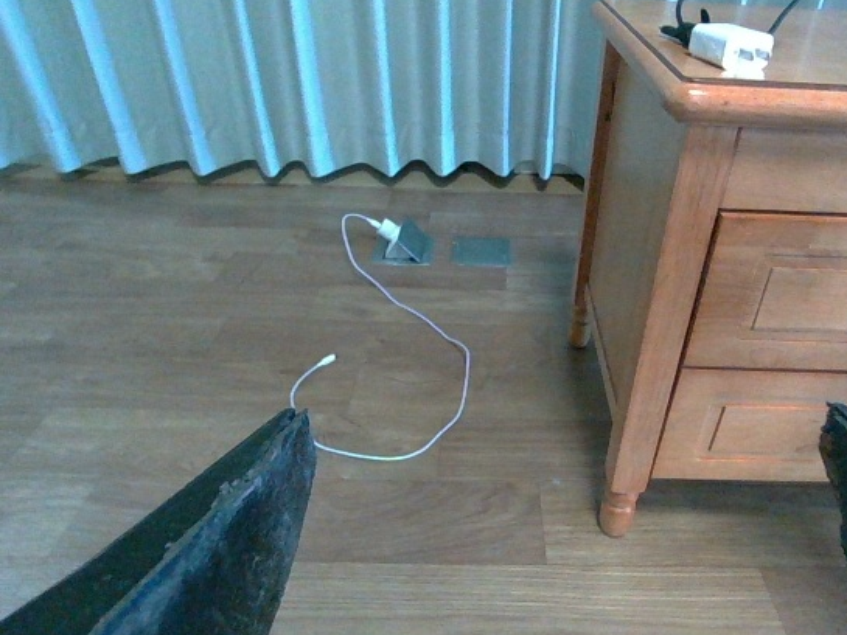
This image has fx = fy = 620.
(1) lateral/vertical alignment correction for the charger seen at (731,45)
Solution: Right by 15.1 cm; up by 1.6 cm.
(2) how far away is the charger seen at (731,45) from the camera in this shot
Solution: 41.8 cm.
